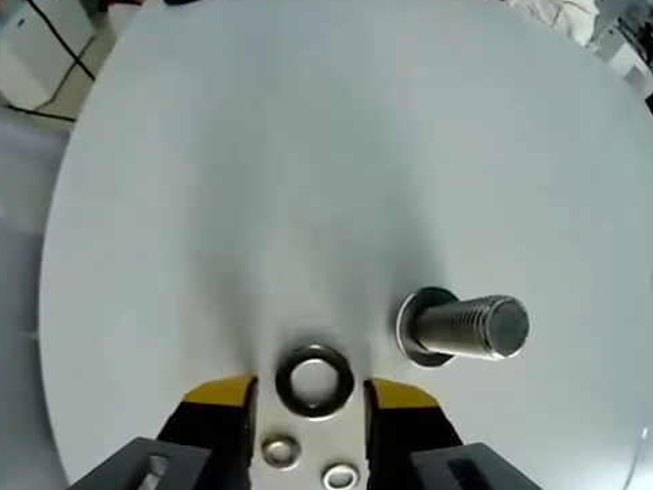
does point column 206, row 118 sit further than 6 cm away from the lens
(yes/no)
Yes
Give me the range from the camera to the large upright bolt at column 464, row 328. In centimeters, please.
7.8 cm
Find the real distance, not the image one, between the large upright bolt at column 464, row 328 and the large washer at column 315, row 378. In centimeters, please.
7.3 cm
